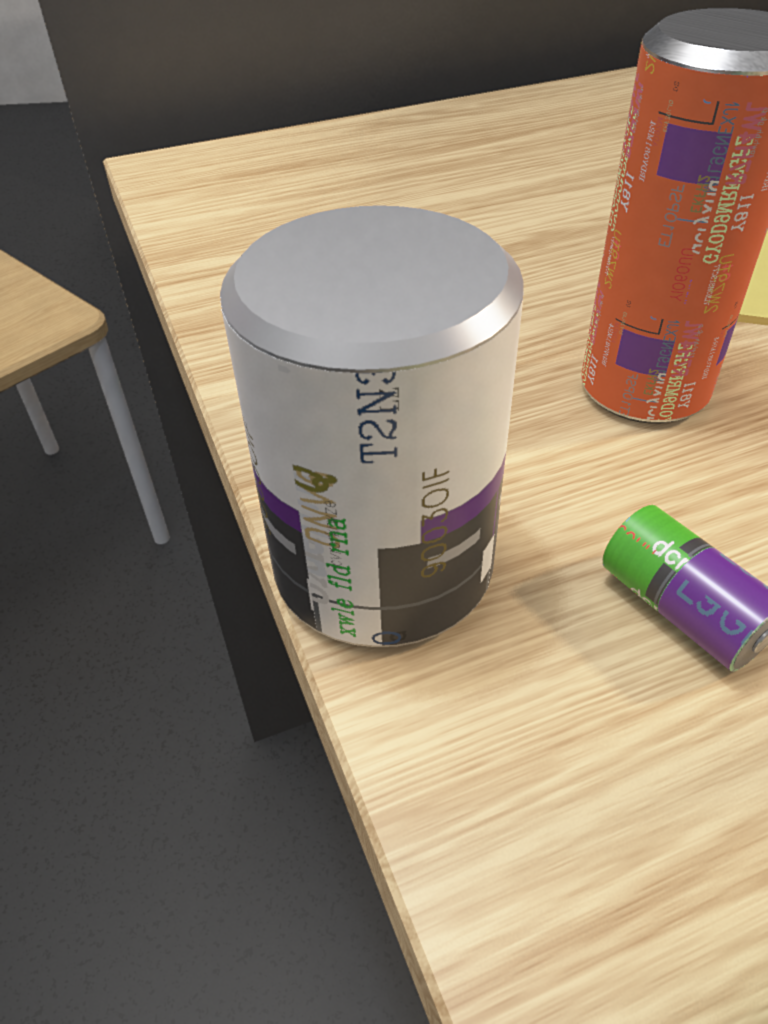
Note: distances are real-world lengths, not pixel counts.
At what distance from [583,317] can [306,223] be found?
202 millimetres

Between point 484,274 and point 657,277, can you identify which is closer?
point 484,274

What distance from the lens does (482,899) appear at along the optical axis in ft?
0.634

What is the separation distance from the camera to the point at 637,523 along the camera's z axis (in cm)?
24.5

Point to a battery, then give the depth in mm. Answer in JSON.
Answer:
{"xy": [691, 585], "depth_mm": 231}

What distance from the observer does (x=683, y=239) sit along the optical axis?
0.852 ft

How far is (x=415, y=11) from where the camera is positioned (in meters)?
0.584

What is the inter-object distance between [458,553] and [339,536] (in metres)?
0.036

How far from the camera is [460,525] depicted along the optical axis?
0.699 feet

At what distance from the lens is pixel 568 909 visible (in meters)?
0.191

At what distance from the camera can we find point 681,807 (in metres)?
0.208

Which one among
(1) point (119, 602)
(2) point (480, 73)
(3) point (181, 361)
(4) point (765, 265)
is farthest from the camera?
(1) point (119, 602)

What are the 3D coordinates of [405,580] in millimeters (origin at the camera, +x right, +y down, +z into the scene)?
(6, 19, 219)

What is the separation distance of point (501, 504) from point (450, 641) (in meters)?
0.064

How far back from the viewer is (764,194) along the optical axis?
251mm

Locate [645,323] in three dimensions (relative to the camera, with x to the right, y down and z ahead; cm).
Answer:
(9.4, -6.8, 28.5)

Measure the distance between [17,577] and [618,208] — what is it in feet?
4.476

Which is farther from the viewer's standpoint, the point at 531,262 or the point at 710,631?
the point at 531,262
